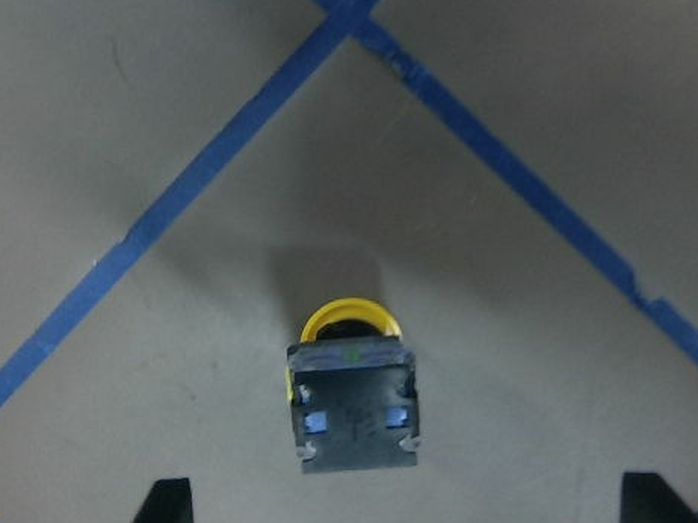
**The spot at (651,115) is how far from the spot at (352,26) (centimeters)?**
11.5 centimeters

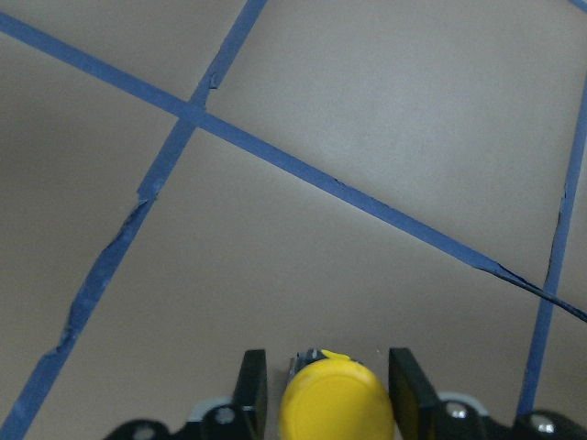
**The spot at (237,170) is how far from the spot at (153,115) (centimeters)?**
5.1 centimeters

